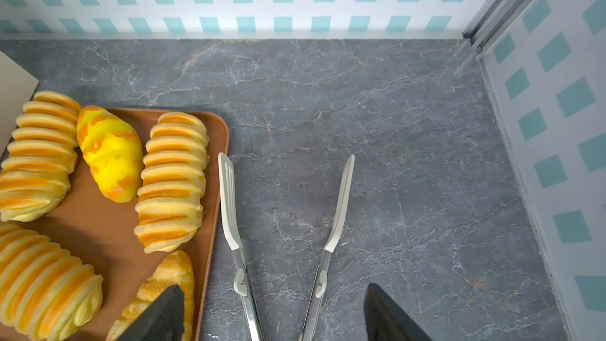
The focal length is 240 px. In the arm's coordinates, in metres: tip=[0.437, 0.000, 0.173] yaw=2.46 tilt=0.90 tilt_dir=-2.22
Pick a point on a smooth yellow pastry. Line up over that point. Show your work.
Smooth yellow pastry: at (109, 141)
Going straight down, the gripper lands at: (277, 292)
Gap right in the picture ≈ -0.181 m
Gap up in the picture ≈ 0.140 m
Picture right, in the arm's axes = (cos(yaw), sin(yaw)) = (cos(2.46), sin(2.46)) = (-0.777, 0.630)
Picture up, in the arm's axes = (-sin(yaw), cos(yaw)) = (-0.630, -0.777)
Move = gap right * picture right + gap up * picture up = -0.181 * (-0.777, 0.630) + 0.140 * (-0.630, -0.777) = (0.052, -0.223) m
Target = tip + move = (0.437, 0.000) + (0.052, -0.223) = (0.489, -0.223) m
Length of the move = sqrt(0.052^2 + (-0.223)^2) = 0.229 m
Lined up already (within 0.02 m)? 0.229 >= 0.02, so no
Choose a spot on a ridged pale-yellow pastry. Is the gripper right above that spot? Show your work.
Ridged pale-yellow pastry: at (21, 280)
Going straight down, the gripper lands at: (277, 292)
Gap right in the picture ≈ -0.224 m
Gap up in the picture ≈ 0.010 m
Picture right, in the arm's axes = (cos(yaw), sin(yaw)) = (cos(2.46), sin(2.46)) = (-0.777, 0.630)
Picture up, in the arm's axes = (-sin(yaw), cos(yaw)) = (-0.630, -0.777)
Move = gap right * picture right + gap up * picture up = -0.224 * (-0.777, 0.630) + 0.010 * (-0.630, -0.777) = (0.168, -0.149) m
Target = tip + move = (0.437, 0.000) + (0.168, -0.149) = (0.605, -0.149) m
Length of the move = sqrt(0.168^2 + (-0.149)^2) = 0.225 m
Lined up (within 0.02 m)? 0.225 >= 0.02, so no
